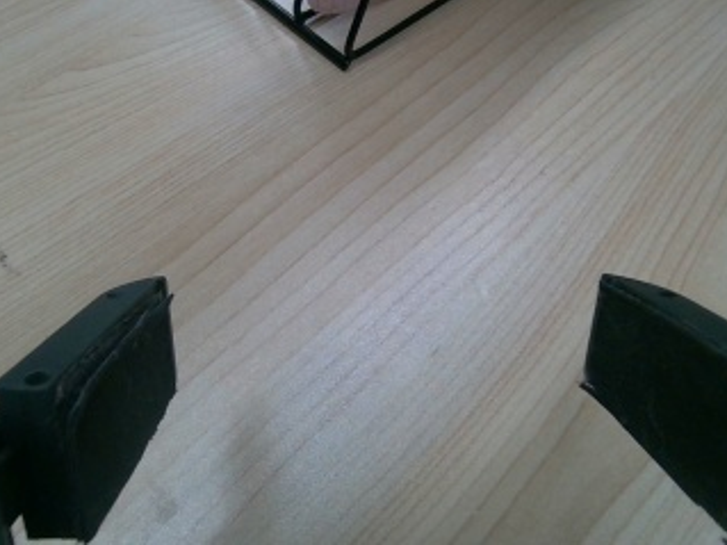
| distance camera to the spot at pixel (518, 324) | 0.155 meters |
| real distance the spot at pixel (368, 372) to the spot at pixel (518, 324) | 0.049 meters |
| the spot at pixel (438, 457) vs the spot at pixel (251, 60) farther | the spot at pixel (251, 60) |
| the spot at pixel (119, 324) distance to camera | 0.074 meters |
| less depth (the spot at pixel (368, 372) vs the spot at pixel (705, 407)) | the spot at pixel (705, 407) |
